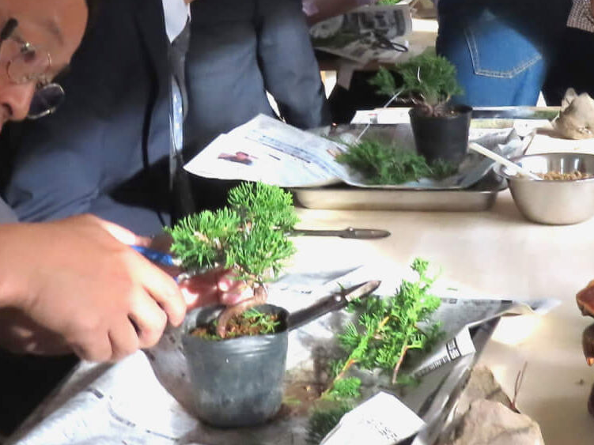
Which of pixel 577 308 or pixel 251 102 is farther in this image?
pixel 251 102

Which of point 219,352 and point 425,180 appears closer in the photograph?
point 219,352

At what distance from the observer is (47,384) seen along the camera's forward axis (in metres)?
1.58

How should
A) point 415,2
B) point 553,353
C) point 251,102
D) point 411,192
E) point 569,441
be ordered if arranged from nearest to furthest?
point 569,441, point 553,353, point 411,192, point 251,102, point 415,2

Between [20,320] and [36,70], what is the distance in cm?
29

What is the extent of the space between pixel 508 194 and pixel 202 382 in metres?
0.93

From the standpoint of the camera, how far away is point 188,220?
124 centimetres

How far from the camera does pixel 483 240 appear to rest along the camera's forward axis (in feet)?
5.36

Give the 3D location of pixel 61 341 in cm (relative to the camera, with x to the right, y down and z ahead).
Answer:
(-26, 13, 137)

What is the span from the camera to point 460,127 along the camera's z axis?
193 centimetres

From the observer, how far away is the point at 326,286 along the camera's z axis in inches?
55.1

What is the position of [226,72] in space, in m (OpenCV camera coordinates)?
(-0.15, -0.33, 2.60)

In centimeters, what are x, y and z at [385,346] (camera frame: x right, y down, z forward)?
(9, 12, 120)

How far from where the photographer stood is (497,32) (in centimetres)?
300

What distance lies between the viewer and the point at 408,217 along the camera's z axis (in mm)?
1788

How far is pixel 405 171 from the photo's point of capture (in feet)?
6.21

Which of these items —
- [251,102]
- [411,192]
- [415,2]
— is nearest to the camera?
[411,192]

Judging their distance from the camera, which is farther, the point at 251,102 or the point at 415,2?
the point at 415,2

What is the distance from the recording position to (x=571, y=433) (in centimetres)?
104

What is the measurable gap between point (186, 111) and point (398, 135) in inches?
19.8

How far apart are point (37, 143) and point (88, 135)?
104 millimetres

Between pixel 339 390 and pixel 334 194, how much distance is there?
0.76 m

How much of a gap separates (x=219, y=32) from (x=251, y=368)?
166 centimetres
